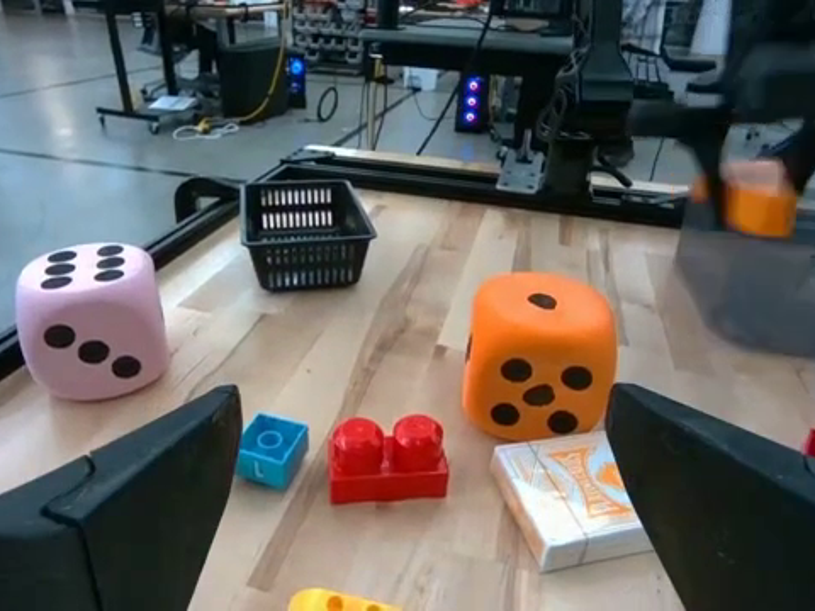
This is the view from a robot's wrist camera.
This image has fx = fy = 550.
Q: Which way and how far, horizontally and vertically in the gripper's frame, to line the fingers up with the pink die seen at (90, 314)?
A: To center the pink die seen at (90, 314) on the tool axis, the gripper moves 18.2 centimeters to the left and 5.8 centimeters down.
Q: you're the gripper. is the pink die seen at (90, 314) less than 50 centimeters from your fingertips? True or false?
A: True
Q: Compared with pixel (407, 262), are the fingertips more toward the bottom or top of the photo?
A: The fingertips are nearer the bottom of the photo than pixel (407, 262).
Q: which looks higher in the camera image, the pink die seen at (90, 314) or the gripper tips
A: The pink die seen at (90, 314) is higher in the camera image.
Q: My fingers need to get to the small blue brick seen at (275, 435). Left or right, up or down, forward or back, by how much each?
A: The displacement from the fingertips to the small blue brick seen at (275, 435) in the end-effector frame is 6.9 centimeters to the left, 11.4 centimeters down and 16.7 centimeters forward.
